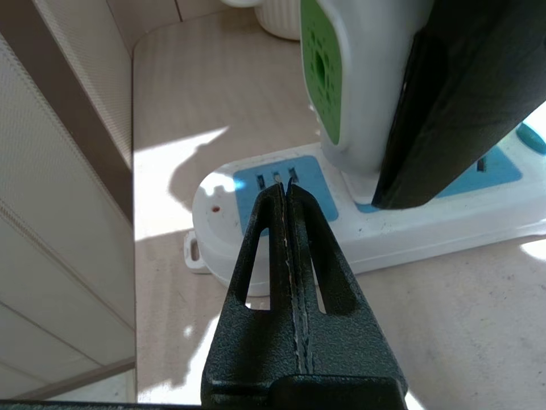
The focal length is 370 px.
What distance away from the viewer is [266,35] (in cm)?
29.1

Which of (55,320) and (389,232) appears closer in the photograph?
(389,232)

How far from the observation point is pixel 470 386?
137 millimetres

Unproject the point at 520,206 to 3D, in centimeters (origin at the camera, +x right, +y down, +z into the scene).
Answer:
(9.1, 0.1, 14.5)

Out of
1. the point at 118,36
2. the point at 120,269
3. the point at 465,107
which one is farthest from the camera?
the point at 120,269

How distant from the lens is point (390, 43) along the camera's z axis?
0.078 metres

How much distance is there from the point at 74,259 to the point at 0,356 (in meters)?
0.322

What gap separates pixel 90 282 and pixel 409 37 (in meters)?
0.645

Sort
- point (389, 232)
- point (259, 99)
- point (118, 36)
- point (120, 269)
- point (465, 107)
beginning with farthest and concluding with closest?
point (120, 269) > point (118, 36) > point (259, 99) > point (389, 232) > point (465, 107)

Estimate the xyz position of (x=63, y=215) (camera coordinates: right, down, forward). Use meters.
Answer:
(-0.278, 0.014, 0.482)

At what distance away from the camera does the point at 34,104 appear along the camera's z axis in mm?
366

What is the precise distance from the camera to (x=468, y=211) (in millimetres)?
143

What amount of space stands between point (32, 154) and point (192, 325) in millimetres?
358

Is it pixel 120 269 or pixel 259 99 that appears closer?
pixel 259 99

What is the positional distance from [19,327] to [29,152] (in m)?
0.396

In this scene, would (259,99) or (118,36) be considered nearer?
(259,99)

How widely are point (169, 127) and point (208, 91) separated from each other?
0.130 feet

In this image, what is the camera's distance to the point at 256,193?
15.3cm

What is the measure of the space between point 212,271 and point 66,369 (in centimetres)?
85.3

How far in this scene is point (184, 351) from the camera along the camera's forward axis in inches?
5.78

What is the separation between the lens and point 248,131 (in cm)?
22.8

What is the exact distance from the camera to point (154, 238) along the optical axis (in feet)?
0.620

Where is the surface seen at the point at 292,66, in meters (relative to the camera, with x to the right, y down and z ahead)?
(0.013, -0.096, 0.263)
